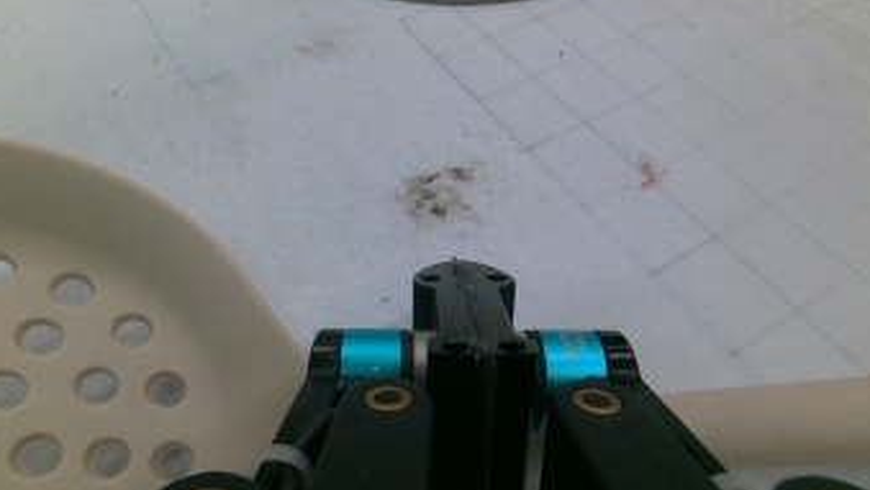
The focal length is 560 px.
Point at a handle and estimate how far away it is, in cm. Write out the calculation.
Position in the image: (825, 406)
Edge pixels: (807, 382), (808, 462)
Apparent size = sqrt((808 - 807)^2 + (462 - 382)^2) = 80 px
Actual size ≈ 1.4 cm
Distance = focal length * actual size / apparent size = 560 * 1.4 / 80 = 9.8 cm
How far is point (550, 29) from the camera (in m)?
0.18
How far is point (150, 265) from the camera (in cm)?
10.0
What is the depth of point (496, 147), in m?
0.15
